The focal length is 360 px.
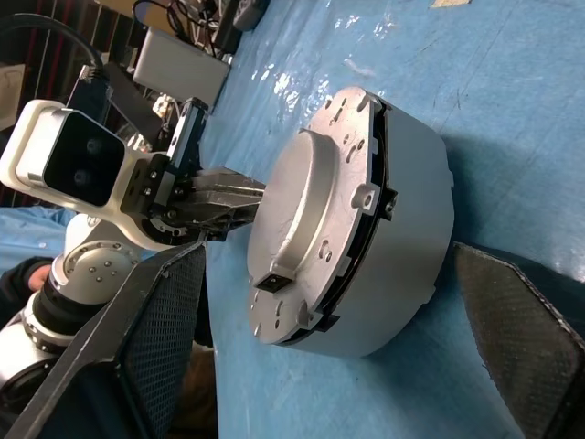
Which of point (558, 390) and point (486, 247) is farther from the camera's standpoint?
point (486, 247)

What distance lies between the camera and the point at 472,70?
131 millimetres

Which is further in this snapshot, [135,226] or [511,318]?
[135,226]

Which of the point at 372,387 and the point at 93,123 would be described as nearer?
the point at 372,387

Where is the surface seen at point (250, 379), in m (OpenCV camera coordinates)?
(-0.021, 0.089, 0.203)

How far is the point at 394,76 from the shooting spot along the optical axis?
0.176m

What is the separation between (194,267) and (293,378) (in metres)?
0.100

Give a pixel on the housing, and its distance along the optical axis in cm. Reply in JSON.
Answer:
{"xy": [402, 229], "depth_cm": 9.3}

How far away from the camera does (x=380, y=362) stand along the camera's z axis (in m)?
0.123

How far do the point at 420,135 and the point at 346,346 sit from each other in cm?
6.5

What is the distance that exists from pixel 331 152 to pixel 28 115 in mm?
152

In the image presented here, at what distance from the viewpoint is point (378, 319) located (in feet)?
0.331

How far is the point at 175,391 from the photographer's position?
0.073m

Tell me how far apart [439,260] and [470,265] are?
0.012 m

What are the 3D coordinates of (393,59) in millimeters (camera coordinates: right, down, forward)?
(54, -82, 182)

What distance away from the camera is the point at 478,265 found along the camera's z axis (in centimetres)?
8.5

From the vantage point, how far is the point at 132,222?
0.689 ft

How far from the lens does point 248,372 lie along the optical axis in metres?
0.209
